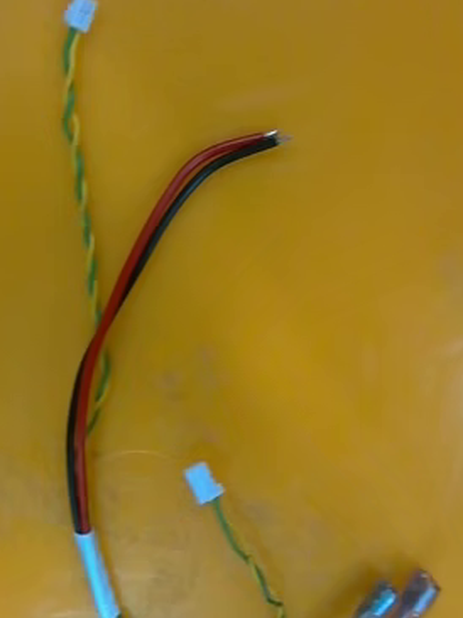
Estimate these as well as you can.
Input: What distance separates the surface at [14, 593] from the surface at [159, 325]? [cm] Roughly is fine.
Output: 7 cm
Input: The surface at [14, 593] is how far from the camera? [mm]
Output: 158 mm
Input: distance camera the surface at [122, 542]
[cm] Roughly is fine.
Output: 15 cm
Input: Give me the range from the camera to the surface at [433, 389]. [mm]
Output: 144 mm
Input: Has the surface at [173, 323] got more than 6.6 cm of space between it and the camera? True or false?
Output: True
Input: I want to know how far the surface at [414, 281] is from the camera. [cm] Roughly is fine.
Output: 14 cm
